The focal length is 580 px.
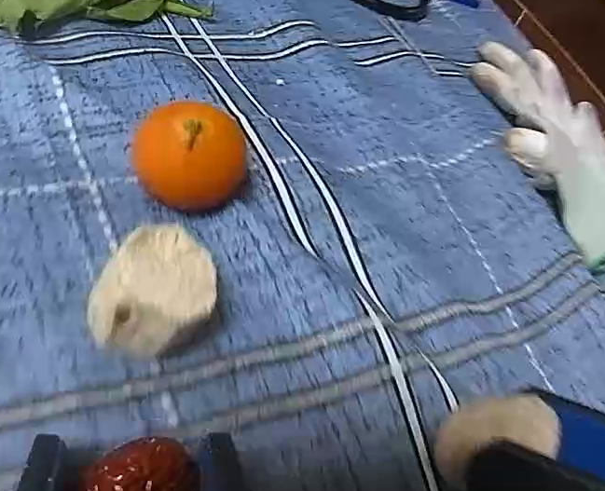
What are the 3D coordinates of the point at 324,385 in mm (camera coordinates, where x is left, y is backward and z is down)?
(-7, -160, 39)

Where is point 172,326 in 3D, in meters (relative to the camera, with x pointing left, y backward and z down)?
(0.030, -0.130, 0.019)

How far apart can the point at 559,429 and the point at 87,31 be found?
0.220 metres

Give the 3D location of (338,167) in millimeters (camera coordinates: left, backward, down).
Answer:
(-15, -220, -30)

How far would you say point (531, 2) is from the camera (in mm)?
668

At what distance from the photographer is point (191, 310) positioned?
134mm

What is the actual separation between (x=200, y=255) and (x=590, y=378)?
0.171m

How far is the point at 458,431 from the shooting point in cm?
14.3

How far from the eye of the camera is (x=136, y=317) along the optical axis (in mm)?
127

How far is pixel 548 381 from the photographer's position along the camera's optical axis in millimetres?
209

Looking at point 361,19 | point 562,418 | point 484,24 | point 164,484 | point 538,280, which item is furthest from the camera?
point 484,24

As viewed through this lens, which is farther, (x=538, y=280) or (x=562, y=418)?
(x=538, y=280)

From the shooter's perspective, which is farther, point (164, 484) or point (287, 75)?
point (287, 75)

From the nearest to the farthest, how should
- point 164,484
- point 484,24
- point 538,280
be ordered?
1. point 164,484
2. point 538,280
3. point 484,24

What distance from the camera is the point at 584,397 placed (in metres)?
0.210

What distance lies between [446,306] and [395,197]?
0.160 ft

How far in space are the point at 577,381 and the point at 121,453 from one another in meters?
0.187

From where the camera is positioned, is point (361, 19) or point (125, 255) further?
point (361, 19)

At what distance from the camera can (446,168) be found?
255mm

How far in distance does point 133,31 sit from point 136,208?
10.1 centimetres

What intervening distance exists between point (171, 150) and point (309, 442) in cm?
9.0

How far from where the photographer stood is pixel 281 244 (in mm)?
181

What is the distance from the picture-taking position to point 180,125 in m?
0.161
